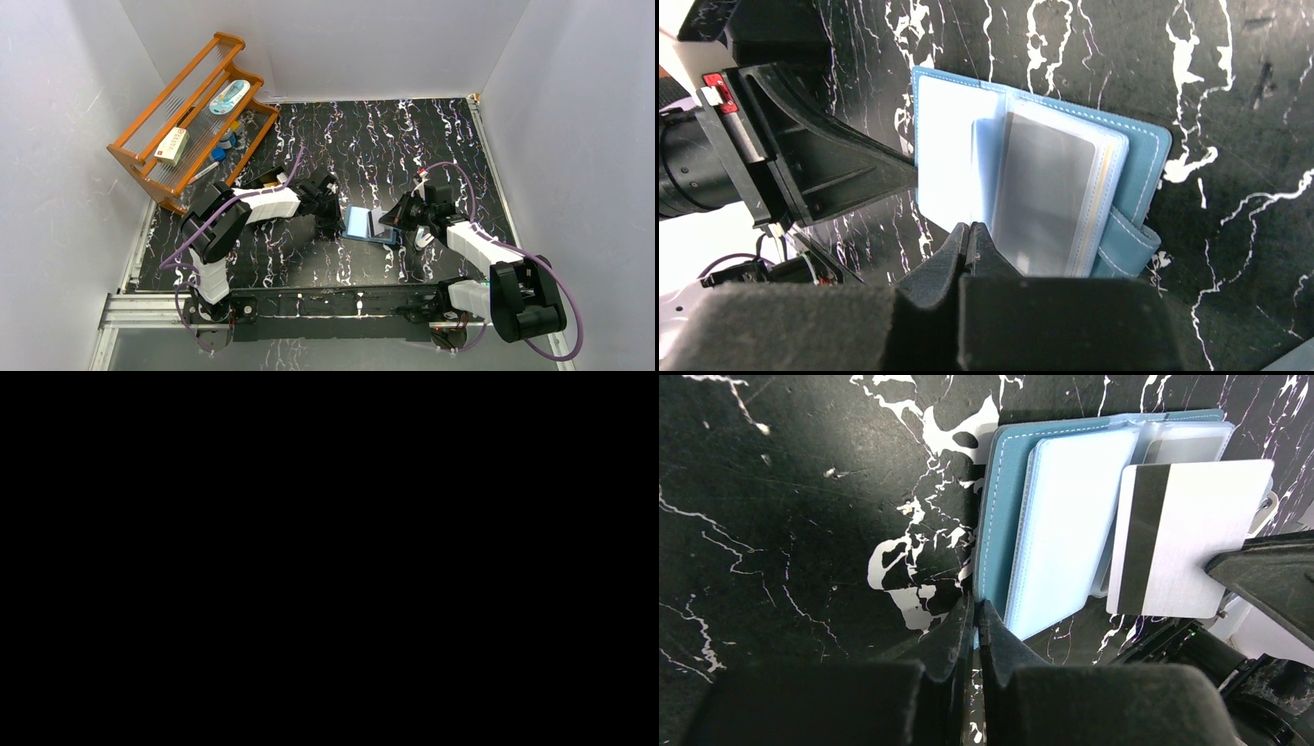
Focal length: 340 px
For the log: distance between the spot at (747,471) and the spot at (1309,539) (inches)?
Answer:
8.1 inches
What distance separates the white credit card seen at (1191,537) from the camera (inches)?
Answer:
5.9 inches
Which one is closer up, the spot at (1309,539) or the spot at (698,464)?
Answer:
the spot at (698,464)
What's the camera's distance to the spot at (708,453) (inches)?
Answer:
2.9 inches
